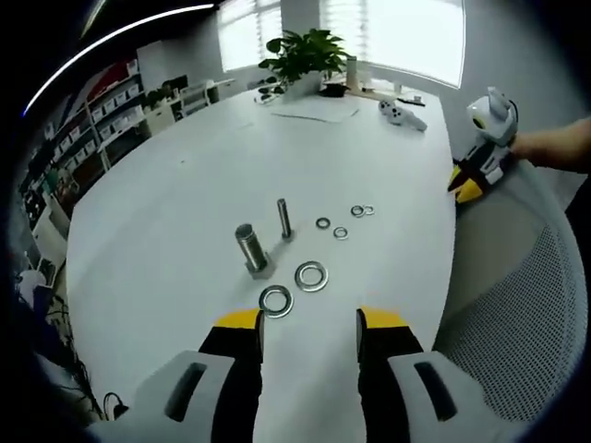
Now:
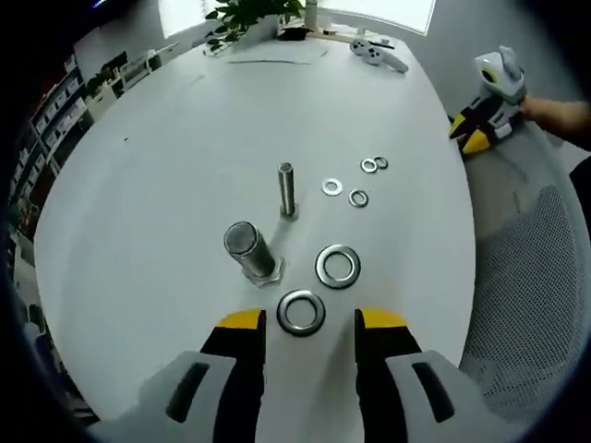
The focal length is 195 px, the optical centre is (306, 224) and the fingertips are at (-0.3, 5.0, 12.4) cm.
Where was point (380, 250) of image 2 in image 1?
[349, 272]
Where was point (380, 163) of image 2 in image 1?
[368, 211]
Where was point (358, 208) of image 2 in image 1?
[340, 240]
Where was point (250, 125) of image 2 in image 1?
[278, 172]
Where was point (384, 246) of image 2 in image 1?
[353, 270]
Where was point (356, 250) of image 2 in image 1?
[328, 268]
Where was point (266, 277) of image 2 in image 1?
[260, 272]
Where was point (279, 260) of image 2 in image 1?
[271, 264]
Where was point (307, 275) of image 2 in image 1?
[288, 277]
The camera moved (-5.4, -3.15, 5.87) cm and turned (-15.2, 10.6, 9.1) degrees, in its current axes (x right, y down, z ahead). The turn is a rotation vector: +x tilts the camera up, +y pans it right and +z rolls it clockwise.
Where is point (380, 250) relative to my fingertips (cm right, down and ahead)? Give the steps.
Match in image 1: (349, 272)
Lens distortion: small
With the camera's turn undone = (349, 272) rotated by (15.2, -10.6, -9.1) degrees = (314, 215)
Disparity in x = 314 - 380 = -66 px
Pixels from centre = 314 - 306 = 8 px
Depth = (focal length * move right - pixels from centre * move ahead) / disparity = (195 * (-5.4) - 8 * 5.87) / (-66) = (-1053 - 46.96) / (-66) = -1099.96 / (-66) = 16.7 cm
Right of the camera: about 6.7 cm
Down from the camera: about 2.3 cm
Offset = (right, down, depth) - fingertips = (6.7, 2.3, 16.7) - (-0.3, 5.0, 12.4) = (7.0, -2.7, 4.3) cm
If I closed now, would that point be between the fingertips? no
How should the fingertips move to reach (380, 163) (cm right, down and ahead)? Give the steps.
Match in image 1: (368, 211)
Lens distortion: small
With the camera's turn undone = (368, 211) rotated by (15.2, -10.6, -9.1) degrees = (325, 151)
Disparity in x = 325 - 380 = -55 px
Pixels from centre = 325 - 306 = 19 px
Depth = (focal length * move right - pixels from centre * move ahead) / disparity = (195 * (-5.4) - 19 * 5.87) / (-55) = (-1053 - 111.53) / (-55) = -1164.53 / (-55) = 21.2 cm
Right of the camera: about 8.8 cm
Down from the camera: about -7.2 cm
Offset = (right, down, depth) - fingertips = (8.8, -7.2, 21.2) - (-0.3, 5.0, 12.4) = (9.1, -12.2, 8.8) cm
If I closed now, would that point be between the fingertips? no
